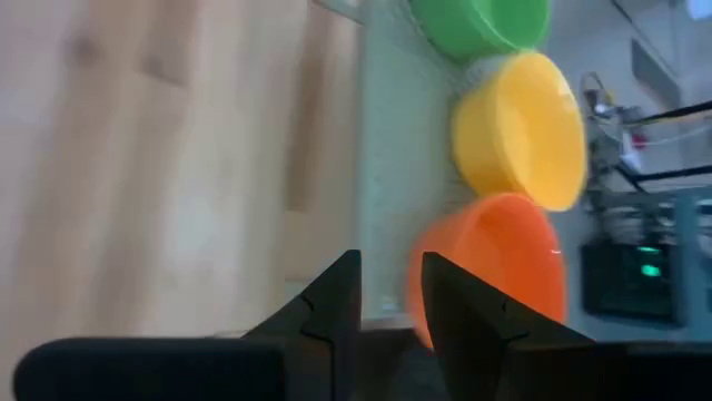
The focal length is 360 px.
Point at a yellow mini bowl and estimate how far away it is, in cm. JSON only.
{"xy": [517, 124], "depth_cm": 30.2}
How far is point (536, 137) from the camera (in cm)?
30.1
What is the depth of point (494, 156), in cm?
24.3
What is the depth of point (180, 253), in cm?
28.1
